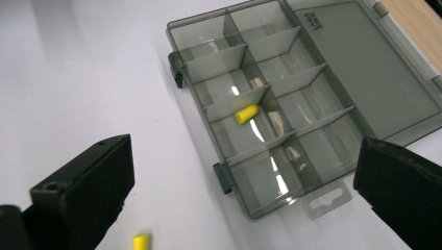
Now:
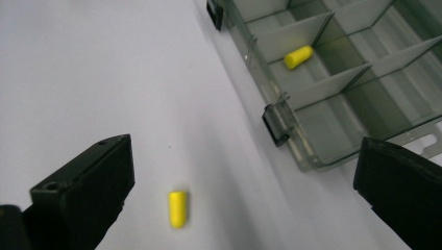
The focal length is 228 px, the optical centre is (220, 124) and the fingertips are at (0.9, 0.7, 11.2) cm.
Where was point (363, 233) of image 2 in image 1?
out of view
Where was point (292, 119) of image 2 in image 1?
[233, 178]
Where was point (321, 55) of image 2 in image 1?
[266, 112]
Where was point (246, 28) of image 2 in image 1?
[198, 99]
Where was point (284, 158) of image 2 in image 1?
[232, 203]
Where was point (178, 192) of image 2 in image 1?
[141, 236]
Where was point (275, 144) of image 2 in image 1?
[224, 192]
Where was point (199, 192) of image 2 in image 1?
[160, 235]
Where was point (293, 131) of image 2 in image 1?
[234, 187]
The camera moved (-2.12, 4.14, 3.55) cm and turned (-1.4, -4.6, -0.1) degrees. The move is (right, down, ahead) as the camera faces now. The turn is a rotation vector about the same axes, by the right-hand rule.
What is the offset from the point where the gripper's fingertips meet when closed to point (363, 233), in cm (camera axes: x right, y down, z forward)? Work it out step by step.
Same point in image 1: out of view, so can't triangulate
Depth by eye ≈ 15.7 cm
Right of the camera ≈ 10.0 cm
Down from the camera ≈ 7.6 cm
Offset = (right, down, depth) − fingertips = (10.0, 7.6, 15.7) − (0.9, 0.7, 11.2) = (9.1, 6.9, 4.5) cm
Between the fingers? no
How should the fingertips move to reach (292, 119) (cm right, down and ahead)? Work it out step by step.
Same point in image 1: (233, 178)
Lens distortion: small
With the camera's turn undone = (233, 178) rotated by (1.4, 4.6, 0.1) degrees = (251, 173)
Shift in y = 173 − 119 = 54 px
Pixels from centre = 173 − 124 = 49 px
Depth = (focal length × move down − pixels from centre × move ahead) ÷ shift = (228 × 4.14 − 49 × 3.55) ÷ 54 = (943.92 − 173.95) ÷ 54 = 769.97 ÷ 54 = 14.3 cm
Right of the camera = (x − centre x) × depth ÷ focal length = (292 − 220) × 14.3 ÷ 228 = 4.5 cm
Down from the camera = (y − centre y) × depth ÷ focal length = (119 − 124) × 14.3 ÷ 228 = -0.3 cm
Offset = (right, down, depth) − fingertips = (4.5, -0.3, 14.3) − (0.9, 0.7, 11.2) = (3.6, -1.0, 3.1) cm
Between the fingers? no
